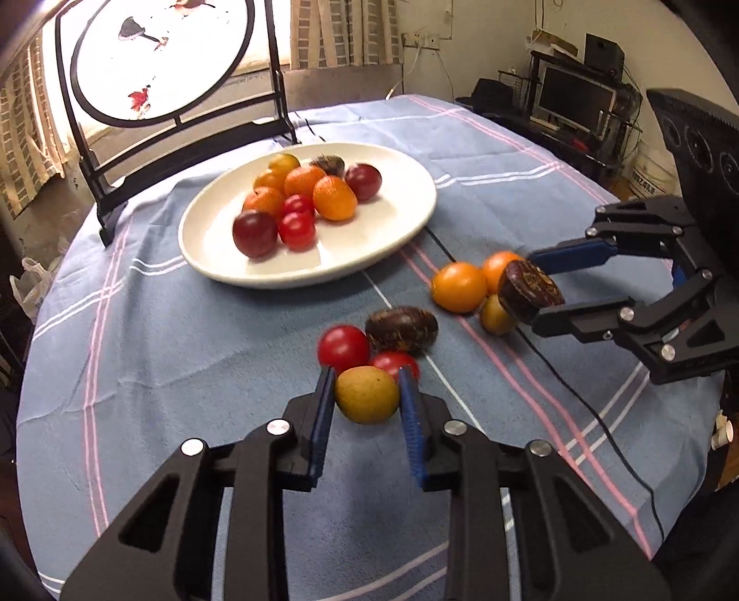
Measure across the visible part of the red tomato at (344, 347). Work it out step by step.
Real span ≈ 3.0 cm
Edge pixels: (317, 356), (367, 340)
Span in the image = sqrt((367 - 317)^2 + (356 - 340)^2) = 52 px
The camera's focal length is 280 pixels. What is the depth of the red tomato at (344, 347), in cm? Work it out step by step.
Depth = focal length * real span / span in the image = 280 * 3.0 / 52 = 16.2 cm
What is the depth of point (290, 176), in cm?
25.7
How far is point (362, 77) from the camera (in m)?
0.910
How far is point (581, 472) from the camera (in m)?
0.112
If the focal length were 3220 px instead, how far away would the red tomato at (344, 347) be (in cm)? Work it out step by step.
Depth = focal length * real span / span in the image = 3220 * 3.0 / 52 = 185.8 cm
